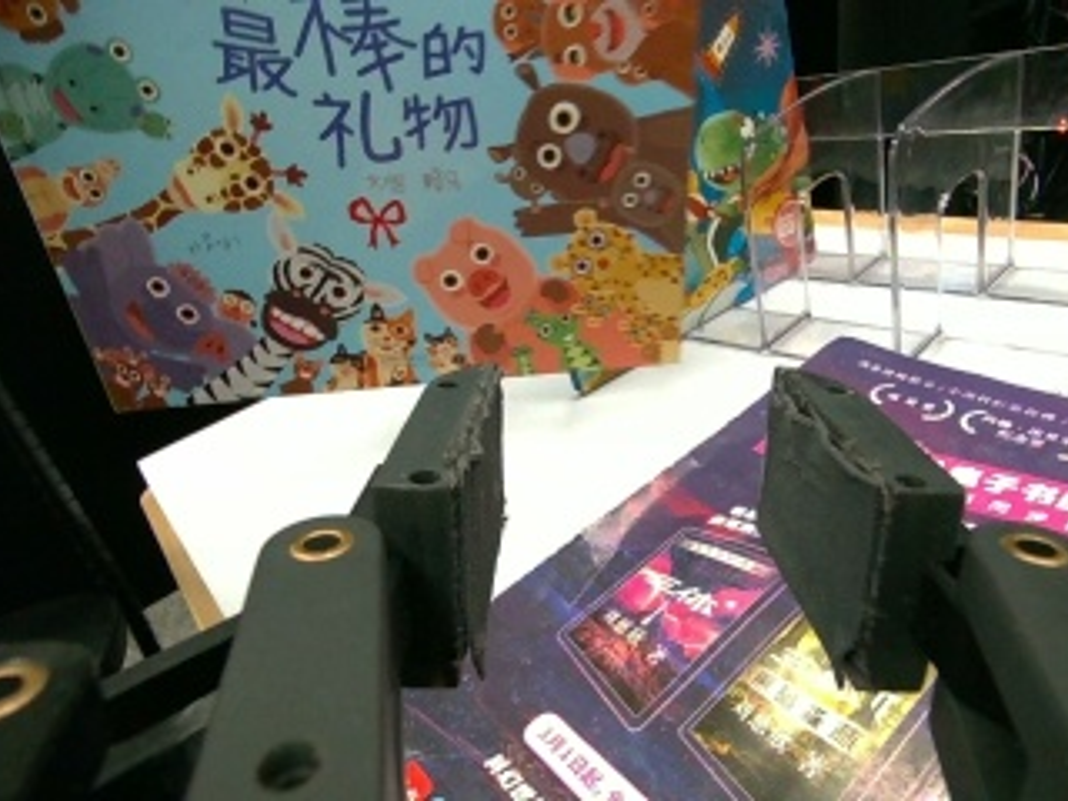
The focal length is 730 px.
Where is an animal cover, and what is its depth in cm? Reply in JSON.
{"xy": [372, 185], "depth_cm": 31.3}
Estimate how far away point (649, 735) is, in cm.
17.5
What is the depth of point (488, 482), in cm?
9.3
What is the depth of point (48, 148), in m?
0.289
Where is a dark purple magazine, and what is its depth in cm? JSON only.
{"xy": [1019, 442], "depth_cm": 23.3}
